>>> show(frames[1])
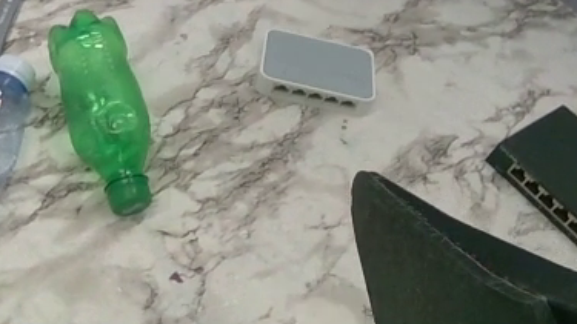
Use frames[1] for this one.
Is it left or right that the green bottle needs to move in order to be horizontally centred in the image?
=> Right
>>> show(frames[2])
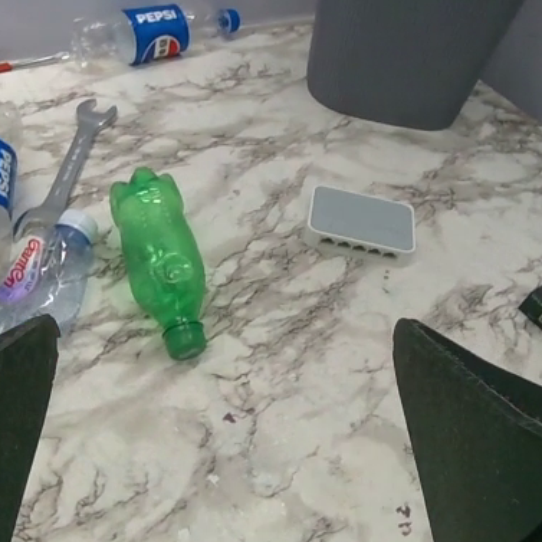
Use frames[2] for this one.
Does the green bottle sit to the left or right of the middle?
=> Left
